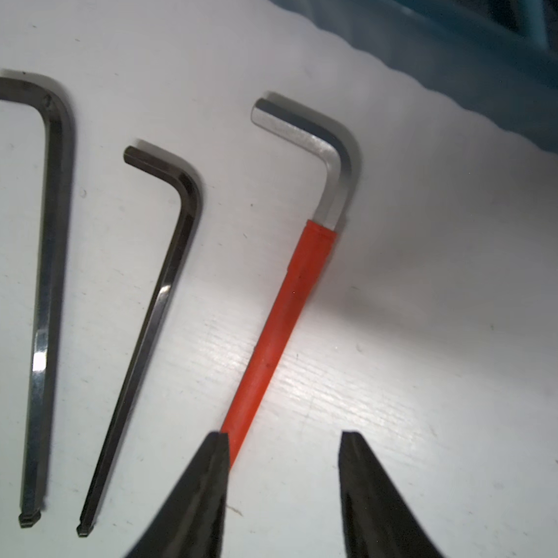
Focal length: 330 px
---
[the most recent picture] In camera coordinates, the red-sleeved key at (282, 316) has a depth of 0.15m.
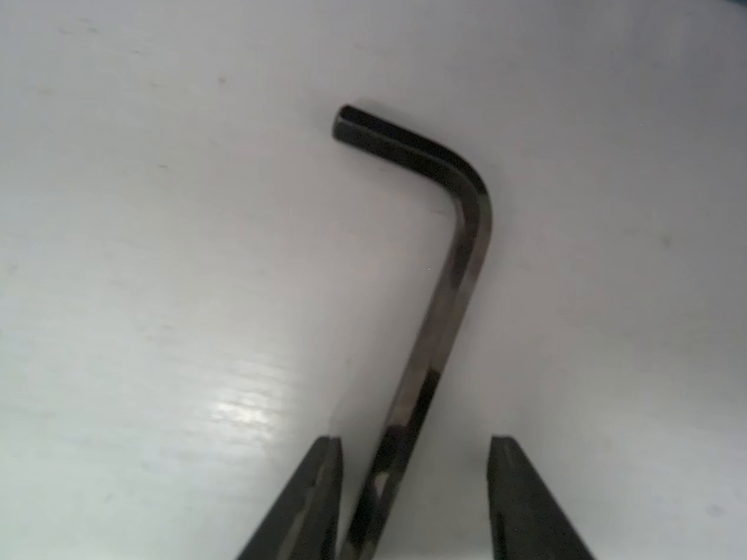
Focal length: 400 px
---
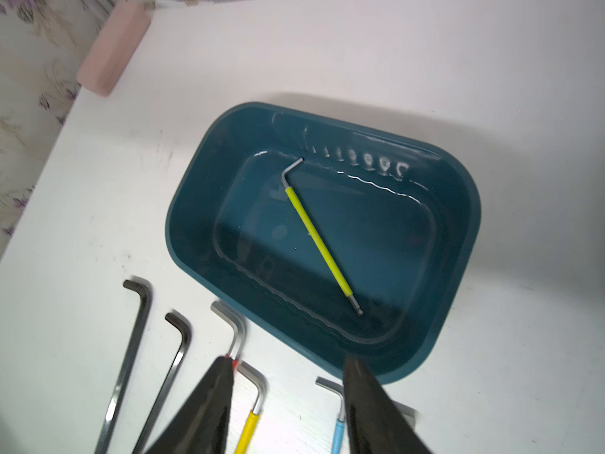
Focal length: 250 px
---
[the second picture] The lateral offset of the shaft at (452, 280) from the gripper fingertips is 0.01m to the right.
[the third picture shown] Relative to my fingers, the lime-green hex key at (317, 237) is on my right.
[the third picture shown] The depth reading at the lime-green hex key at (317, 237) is 0.25m.
